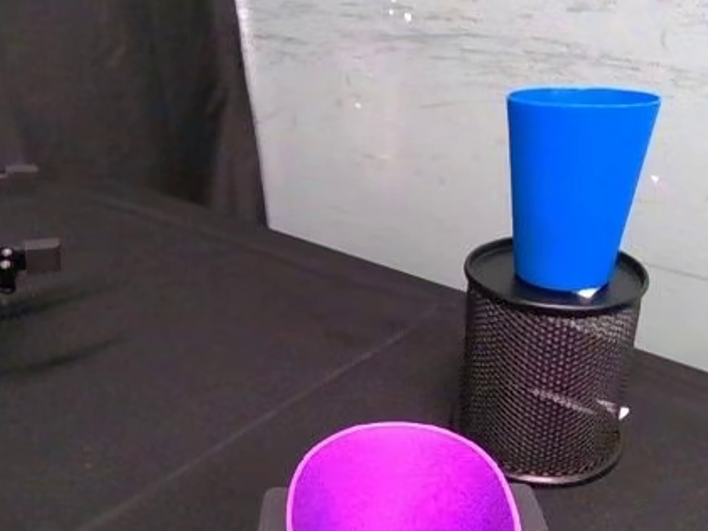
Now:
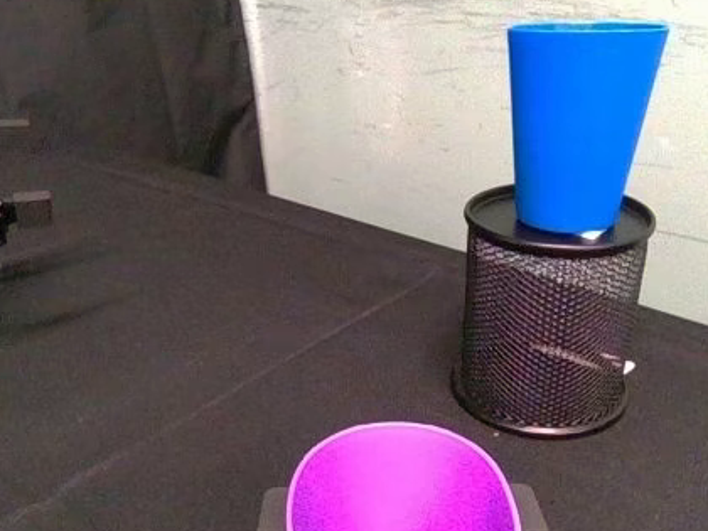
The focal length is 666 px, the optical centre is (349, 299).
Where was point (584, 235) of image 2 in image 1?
[580, 292]
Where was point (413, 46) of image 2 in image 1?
[411, 80]
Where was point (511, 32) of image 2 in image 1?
[510, 101]
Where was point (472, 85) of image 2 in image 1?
[469, 119]
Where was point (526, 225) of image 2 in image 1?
[524, 281]
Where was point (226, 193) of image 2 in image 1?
[227, 227]
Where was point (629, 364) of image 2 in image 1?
[624, 411]
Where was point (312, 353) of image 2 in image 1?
[314, 396]
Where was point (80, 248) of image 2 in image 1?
[83, 284]
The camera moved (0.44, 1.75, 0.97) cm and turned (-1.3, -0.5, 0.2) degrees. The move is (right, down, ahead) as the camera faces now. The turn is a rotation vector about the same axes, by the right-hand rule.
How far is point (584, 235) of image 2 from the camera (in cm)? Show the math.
Match in image 1: (580, 292)
Lens distortion: small
Without the rotation = (580, 292) rotated by (1.3, 0.5, -0.2) degrees = (587, 276)
Shift in y = 276 − 235 = 41 px
Pixels from centre = 276 − 299 = -23 px
Depth = (focal length × move down − pixels from centre × move ahead) / shift = (666 × 1.75 − (-23) × 0.97) / 41 = (1165.5 − (-22.31)) / 41 = 1187.81 / 41 = 29.0 cm
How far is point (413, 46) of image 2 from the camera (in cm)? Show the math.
Match in image 1: (411, 80)
Lens distortion: small
Without the rotation = (411, 80) rotated by (1.3, 0.5, -0.2) degrees = (417, 63)
Shift in y = 63 − 46 = 17 px
Pixels from centre = 63 − 299 = -236 px
Depth = (focal length × move down − pixels from centre × move ahead) / shift = (666 × 1.75 − (-236) × 0.97) / 17 = (1165.5 − (-228.92)) / 17 = 1394.42 / 17 = 82.0 cm
